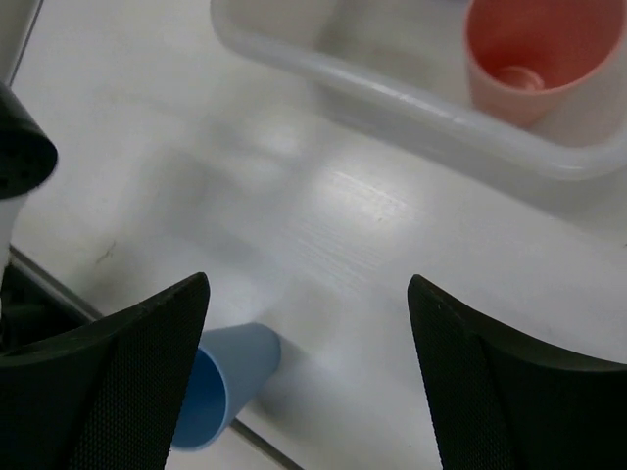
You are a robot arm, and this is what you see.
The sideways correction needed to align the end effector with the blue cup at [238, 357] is 2.5 inches left.
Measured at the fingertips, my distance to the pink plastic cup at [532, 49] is 11.1 inches.
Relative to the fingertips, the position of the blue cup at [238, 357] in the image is lower.
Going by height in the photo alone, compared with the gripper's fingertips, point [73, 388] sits lower.
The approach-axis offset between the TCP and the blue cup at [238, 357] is 1.6 inches.
